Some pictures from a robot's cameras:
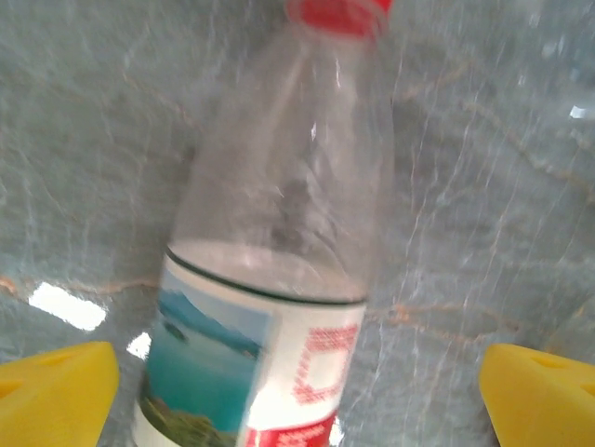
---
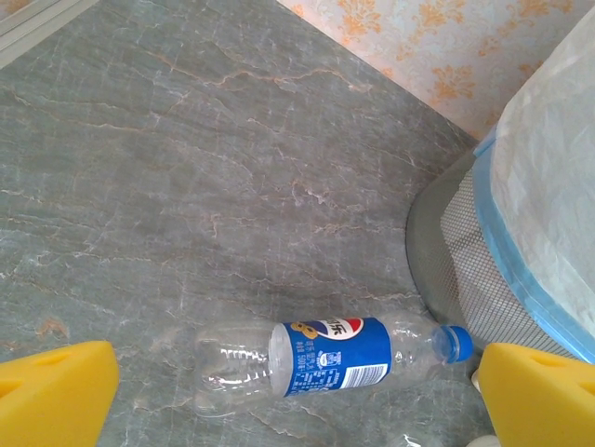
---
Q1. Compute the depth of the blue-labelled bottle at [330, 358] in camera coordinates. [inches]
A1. 9.8

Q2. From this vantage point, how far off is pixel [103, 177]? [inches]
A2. 12.0

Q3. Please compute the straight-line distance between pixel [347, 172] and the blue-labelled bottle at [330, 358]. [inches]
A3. 8.2

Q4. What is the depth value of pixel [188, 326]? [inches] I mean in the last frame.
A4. 11.2

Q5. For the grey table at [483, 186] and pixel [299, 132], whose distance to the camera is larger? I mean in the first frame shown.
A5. grey table at [483, 186]

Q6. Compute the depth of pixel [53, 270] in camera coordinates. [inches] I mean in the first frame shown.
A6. 5.3

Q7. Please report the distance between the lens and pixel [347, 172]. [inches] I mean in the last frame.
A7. 15.4

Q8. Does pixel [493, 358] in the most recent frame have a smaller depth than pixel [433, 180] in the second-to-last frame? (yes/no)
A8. Yes.

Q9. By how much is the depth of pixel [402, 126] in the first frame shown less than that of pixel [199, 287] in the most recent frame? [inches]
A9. 5.5

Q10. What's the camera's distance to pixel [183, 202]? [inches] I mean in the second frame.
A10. 12.6

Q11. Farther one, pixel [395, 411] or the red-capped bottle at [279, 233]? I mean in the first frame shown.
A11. pixel [395, 411]

